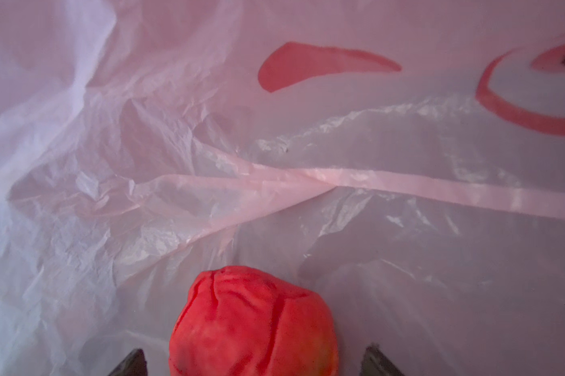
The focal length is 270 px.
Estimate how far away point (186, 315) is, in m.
0.109
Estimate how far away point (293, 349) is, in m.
0.093
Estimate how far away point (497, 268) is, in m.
0.120
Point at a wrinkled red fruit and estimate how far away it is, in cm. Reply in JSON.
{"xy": [255, 361], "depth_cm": 9.0}
